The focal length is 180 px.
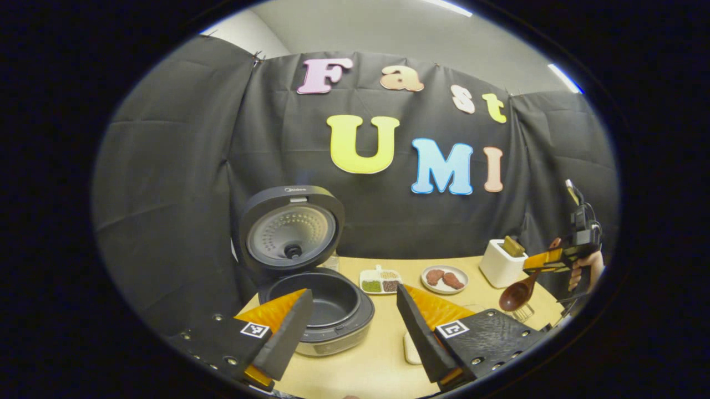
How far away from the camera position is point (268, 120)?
76.4 centimetres

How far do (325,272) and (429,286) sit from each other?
407 millimetres

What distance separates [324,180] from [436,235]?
672 millimetres

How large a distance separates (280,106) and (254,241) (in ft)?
2.73

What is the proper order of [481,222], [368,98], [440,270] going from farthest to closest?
1. [481,222]
2. [368,98]
3. [440,270]

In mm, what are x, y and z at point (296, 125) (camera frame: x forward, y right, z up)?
(784, -301, 456)

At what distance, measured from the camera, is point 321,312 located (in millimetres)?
404

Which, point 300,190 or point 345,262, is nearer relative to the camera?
point 300,190

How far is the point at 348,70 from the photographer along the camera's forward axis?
0.74 metres

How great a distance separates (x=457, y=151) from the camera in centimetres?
80.9

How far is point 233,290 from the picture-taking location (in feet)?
2.33

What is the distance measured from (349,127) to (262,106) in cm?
53.3

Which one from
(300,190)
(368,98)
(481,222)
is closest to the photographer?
(300,190)

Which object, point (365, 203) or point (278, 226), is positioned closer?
point (278, 226)

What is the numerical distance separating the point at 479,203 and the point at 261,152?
1.25m

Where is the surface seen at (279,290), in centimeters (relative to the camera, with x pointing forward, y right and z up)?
(37.0, -19.2, -24.9)

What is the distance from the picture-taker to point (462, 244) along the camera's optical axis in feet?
2.92

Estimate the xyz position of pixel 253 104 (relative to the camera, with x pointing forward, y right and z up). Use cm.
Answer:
(73.3, -58.7, 65.1)

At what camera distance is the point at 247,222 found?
0.29m

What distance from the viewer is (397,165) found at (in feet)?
2.71

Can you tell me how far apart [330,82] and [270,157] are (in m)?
0.57

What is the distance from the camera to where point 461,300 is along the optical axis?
0.47 meters
